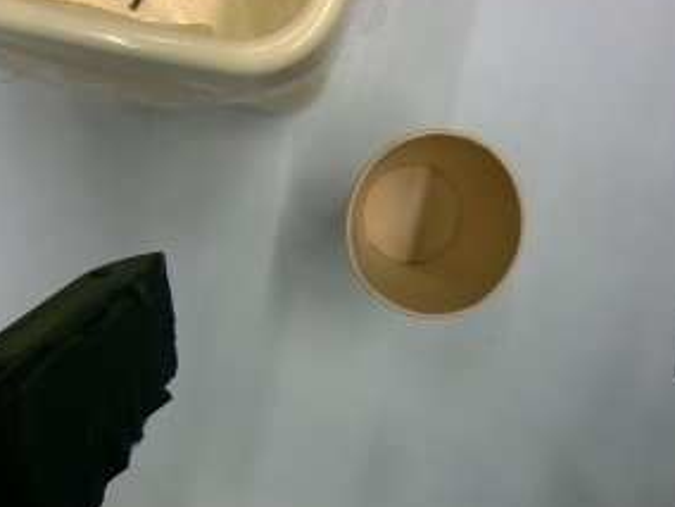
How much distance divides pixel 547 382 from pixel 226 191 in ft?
0.699

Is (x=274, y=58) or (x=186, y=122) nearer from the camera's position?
(x=274, y=58)

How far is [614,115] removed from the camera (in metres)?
0.274

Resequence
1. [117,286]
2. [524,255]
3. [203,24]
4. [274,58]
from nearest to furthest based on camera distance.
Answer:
[117,286] < [274,58] < [203,24] < [524,255]

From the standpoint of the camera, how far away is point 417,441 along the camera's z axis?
0.300 meters

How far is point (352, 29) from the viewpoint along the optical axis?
0.883ft

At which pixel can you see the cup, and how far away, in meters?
(436, 222), 0.279 meters

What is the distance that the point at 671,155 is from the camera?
0.277 meters

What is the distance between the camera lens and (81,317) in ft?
0.228

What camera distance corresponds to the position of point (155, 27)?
0.131m

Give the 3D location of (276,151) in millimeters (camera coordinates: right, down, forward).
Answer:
(-32, -54, 277)

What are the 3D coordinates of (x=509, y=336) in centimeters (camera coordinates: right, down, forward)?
(10.0, 4.8, 29.2)

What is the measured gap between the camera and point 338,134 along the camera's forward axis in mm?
276

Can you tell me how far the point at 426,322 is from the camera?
0.952ft

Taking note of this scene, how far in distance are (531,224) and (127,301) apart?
249 millimetres

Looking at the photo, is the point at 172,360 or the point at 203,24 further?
the point at 203,24

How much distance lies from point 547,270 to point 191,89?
214 millimetres

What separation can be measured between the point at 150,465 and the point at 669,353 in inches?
12.22
